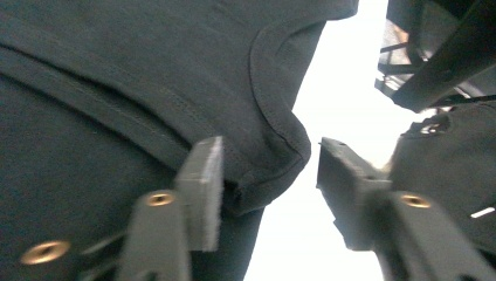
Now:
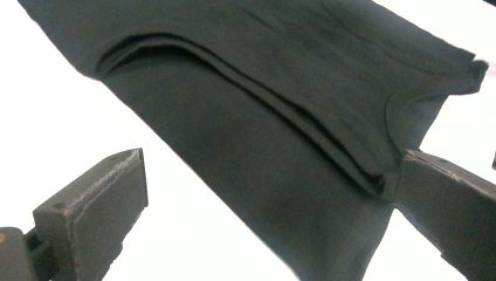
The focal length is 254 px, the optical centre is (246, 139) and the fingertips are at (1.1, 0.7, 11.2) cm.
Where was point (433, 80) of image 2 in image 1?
[308, 3]
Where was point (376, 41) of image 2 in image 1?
out of view
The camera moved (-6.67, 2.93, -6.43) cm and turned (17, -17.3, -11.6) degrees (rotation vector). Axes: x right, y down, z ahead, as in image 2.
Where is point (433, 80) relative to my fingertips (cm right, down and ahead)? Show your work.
Same point in image 1: (308, 3)
Lens distortion: small
Without the rotation = (308, 3) rotated by (-17, 17.3, 11.6) degrees = (408, 100)
Disparity in x = 408 - 433 = -25 px
Pixels from centre = 408 - 246 = 162 px
Depth = (focal length × move right - pixels from centre × move ahead) / disparity = (254 × (-6.67) - 162 × (-6.43)) / (-25) = (-1694.18 - (-1041.66)) / (-25) = -652.52 / (-25) = 26.1 cm
Right of the camera ≈ 19.4 cm
Down from the camera ≈ -6.2 cm
Offset = (right, down, depth) - fingertips = (19.4, -6.2, 26.1) - (1.1, 0.7, 11.2) = (18.3, -6.9, 14.9) cm
Between the fingers? no
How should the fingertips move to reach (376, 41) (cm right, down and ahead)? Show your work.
Same point in image 1: out of view, so can't triangulate
Depth ≈ 28.9 cm
Right of the camera ≈ 14.9 cm
Down from the camera ≈ -11.3 cm
Offset = (right, down, depth) - fingertips = (14.9, -11.3, 28.9) - (1.1, 0.7, 11.2) = (13.8, -12.0, 17.7) cm
Between the fingers? no
